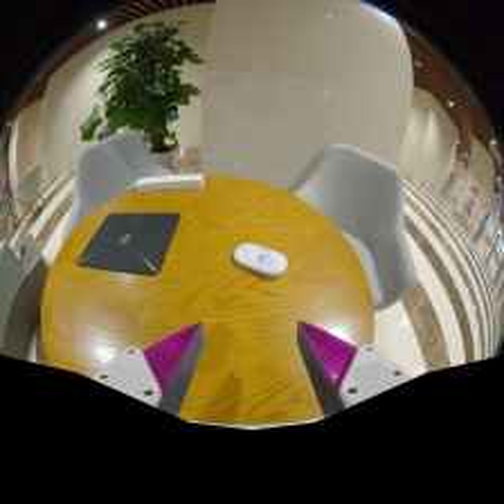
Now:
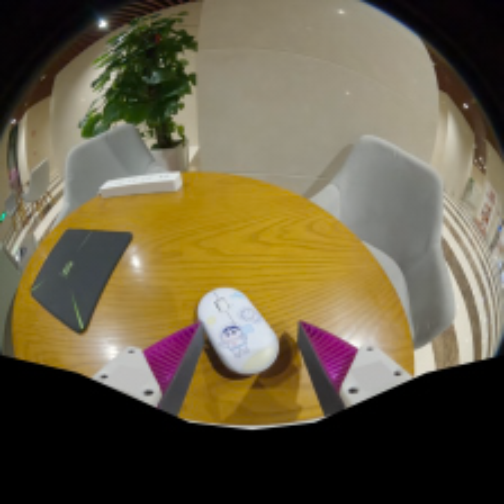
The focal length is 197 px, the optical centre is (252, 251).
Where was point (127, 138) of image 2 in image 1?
[133, 142]
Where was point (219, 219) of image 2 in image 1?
[238, 205]
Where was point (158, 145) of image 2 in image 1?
[154, 149]
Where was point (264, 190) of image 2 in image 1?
[262, 188]
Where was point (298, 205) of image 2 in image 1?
[285, 198]
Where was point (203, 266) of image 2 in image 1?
[235, 230]
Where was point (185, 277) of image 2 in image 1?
[226, 235]
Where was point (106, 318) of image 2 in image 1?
[176, 261]
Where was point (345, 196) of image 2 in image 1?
[319, 193]
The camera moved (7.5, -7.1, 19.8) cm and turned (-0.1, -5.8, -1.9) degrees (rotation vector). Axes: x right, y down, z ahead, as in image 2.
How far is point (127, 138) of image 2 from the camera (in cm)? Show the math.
Match in image 1: (133, 142)
Lens distortion: too large to triangulate
Depth by eye: about 76.4 cm
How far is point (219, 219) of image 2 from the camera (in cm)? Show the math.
Match in image 1: (238, 205)
Lens distortion: small
Without the rotation = (238, 205) rotated by (0.1, 5.8, 1.9) degrees = (259, 205)
Shift in x = 259 - 219 = 40 px
Pixels from centre = 259 - 252 = 7 px
Depth = (focal length * move right - pixels from centre * move ahead) / shift = (197 * 7.5 - 7 * 19.8) / 40 = (1477.5 - 138.6) / 40 = 1338.9 / 40 = 33.5 cm
